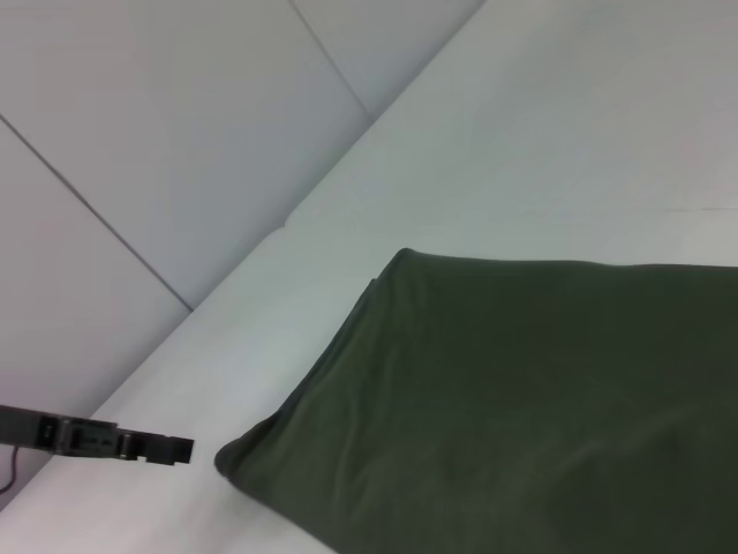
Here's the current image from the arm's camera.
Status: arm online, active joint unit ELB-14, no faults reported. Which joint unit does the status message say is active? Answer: ELB-14
Camera-to-pixel (396, 330) range? Answer: 55.0 centimetres.
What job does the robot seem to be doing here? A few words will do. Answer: Possibly folding or moving a cloth
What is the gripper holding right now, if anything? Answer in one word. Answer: Nothing
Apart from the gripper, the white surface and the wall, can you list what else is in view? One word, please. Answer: Cloth
Estimate how far from the lens pixel (220, 341) is. Answer: 76.6 centimetres.
How far does the thin dark bar near (115, 442) lie from the point of view of this shot? Answer: 45.5 centimetres.
